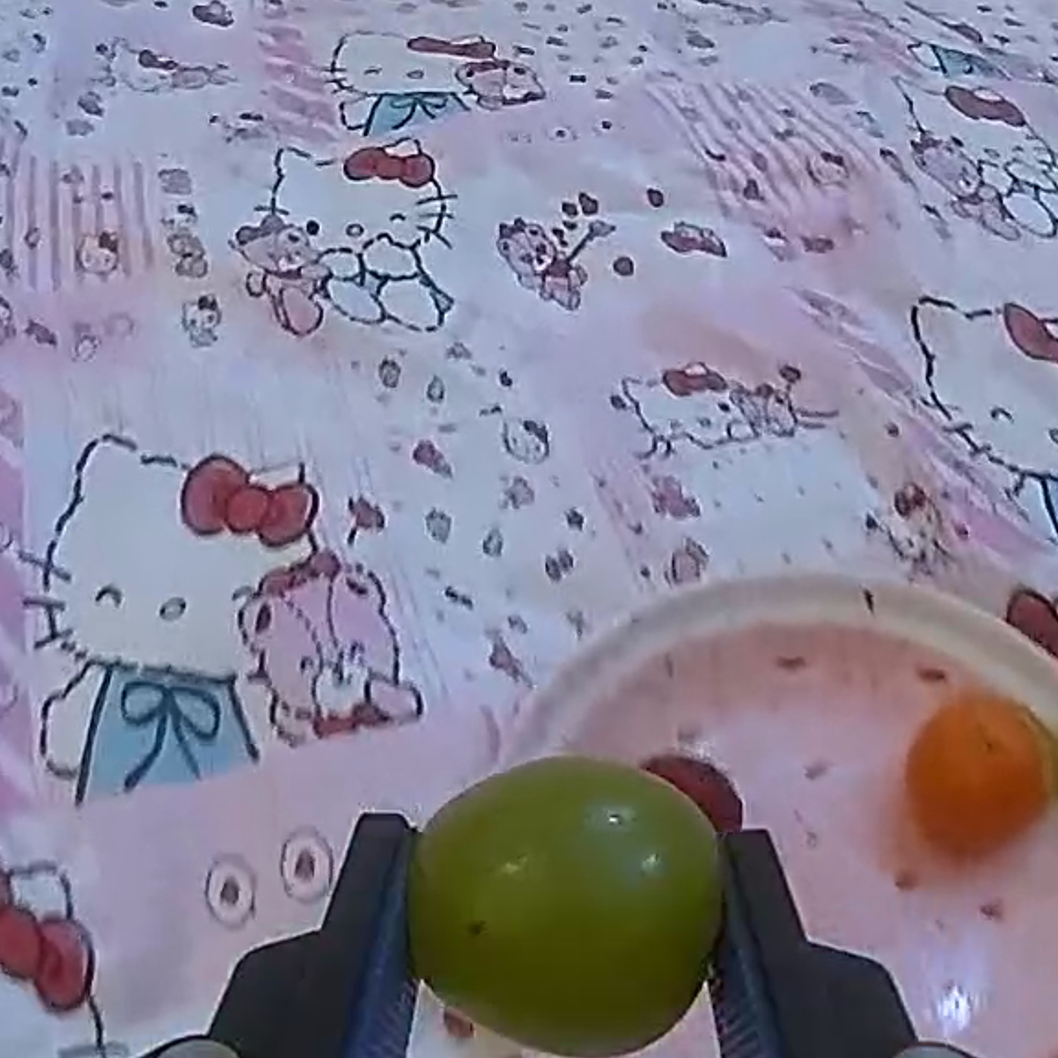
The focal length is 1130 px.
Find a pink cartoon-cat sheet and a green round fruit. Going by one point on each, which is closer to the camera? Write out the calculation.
Pink cartoon-cat sheet: at (188, 382), depth ~ 38.2 cm
Green round fruit: at (566, 897), depth ~ 10.1 cm
Depths: 10.1 < 38.2
Closer: green round fruit
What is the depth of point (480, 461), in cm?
37.6
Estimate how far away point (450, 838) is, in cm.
10.7
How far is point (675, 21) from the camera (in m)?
0.60
